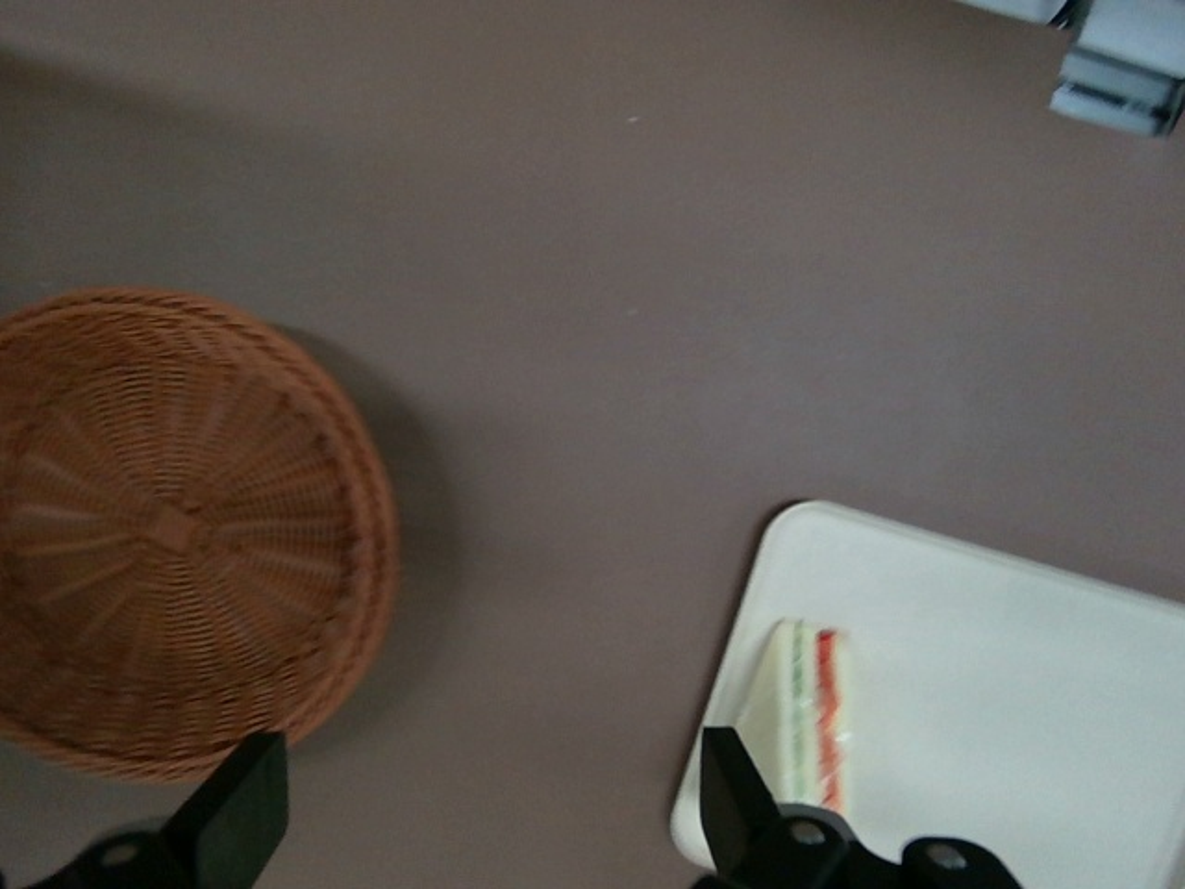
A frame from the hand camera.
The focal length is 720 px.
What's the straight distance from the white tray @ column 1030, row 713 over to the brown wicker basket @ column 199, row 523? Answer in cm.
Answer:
Approximately 57.5 centimetres.
